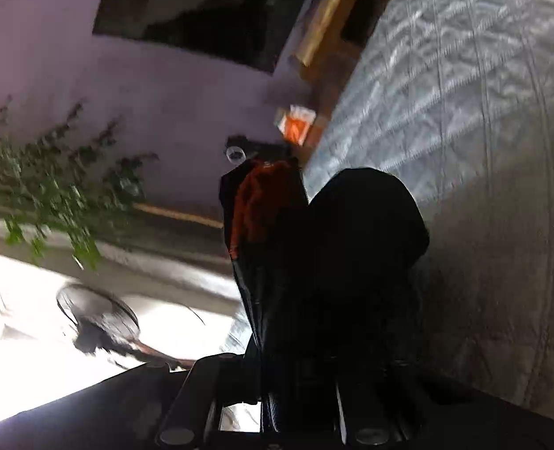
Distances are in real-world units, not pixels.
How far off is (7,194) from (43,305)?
1.949ft

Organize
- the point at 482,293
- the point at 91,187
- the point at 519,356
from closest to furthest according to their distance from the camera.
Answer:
the point at 519,356
the point at 482,293
the point at 91,187

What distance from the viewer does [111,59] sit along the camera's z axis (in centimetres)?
114.0

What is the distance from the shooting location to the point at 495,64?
0.631 ft

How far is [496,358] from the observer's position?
0.471 ft

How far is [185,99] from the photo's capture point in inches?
50.78

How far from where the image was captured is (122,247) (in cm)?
130.7

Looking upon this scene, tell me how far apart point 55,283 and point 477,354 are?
5.179 ft

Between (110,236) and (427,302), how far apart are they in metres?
1.334

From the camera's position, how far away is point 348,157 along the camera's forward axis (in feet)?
1.378

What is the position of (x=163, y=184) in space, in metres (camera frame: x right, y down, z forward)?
(-0.532, -0.199, 1.494)

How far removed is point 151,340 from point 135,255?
445mm

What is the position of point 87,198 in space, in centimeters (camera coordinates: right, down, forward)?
(-67.9, -11.1, 105.7)

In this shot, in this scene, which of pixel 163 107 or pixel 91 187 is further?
pixel 163 107

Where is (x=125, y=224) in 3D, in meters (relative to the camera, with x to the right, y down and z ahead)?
(-0.607, -0.015, 1.235)

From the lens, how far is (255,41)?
94.1 centimetres

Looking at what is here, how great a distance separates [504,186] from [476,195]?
0.024 metres

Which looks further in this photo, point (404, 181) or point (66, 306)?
point (66, 306)

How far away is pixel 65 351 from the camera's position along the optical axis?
219.1 centimetres

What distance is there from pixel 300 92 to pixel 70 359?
8.345 feet

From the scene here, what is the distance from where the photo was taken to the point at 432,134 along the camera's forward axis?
10.19 inches

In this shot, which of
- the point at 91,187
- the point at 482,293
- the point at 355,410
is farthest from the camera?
the point at 91,187
